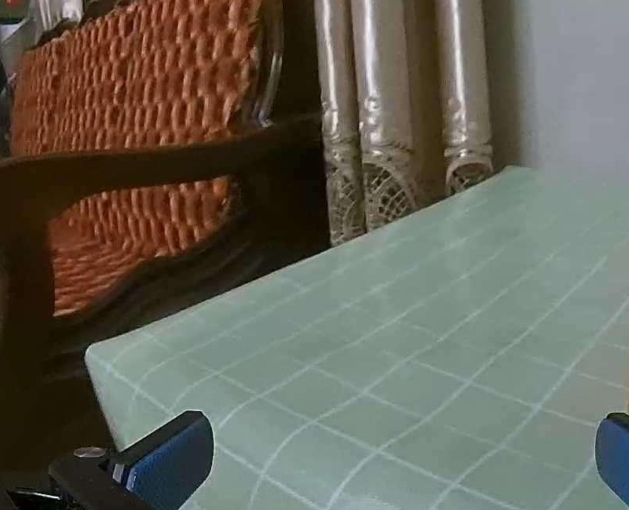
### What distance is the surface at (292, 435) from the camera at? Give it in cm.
That's 24.9 cm.

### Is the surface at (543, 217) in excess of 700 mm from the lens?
No.

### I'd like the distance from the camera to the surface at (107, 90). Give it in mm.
That's 1227 mm.

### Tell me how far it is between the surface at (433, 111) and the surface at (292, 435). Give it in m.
The distance is about 0.571 m.

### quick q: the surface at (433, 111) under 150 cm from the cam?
Yes.

